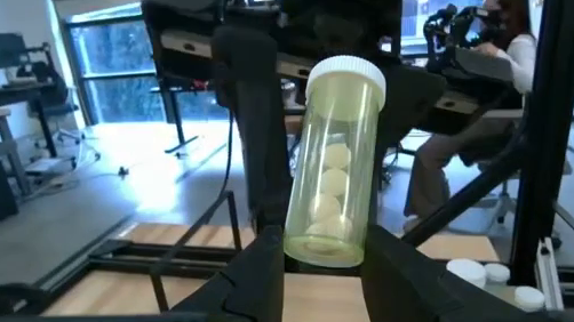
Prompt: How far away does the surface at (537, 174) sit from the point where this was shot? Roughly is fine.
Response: 0.45 m

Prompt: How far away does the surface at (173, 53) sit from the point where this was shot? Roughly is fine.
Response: 0.20 m

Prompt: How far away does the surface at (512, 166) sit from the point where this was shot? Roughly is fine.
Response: 0.46 m

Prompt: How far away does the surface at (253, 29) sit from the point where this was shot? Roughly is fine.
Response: 0.18 m

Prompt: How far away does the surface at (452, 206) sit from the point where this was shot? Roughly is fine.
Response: 0.50 m

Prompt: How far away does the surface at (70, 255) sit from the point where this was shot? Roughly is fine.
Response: 2.35 m

